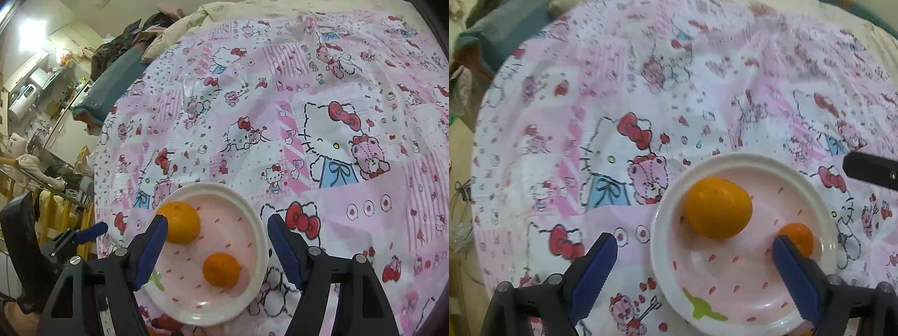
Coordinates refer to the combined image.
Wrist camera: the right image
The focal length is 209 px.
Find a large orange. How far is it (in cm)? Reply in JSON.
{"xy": [718, 208], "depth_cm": 17.5}
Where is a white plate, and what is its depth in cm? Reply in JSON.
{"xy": [760, 321], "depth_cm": 15.5}
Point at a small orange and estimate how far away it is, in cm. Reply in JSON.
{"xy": [798, 238], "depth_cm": 18.1}
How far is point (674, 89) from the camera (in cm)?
28.4
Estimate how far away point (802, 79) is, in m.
0.324
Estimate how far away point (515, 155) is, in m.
0.203
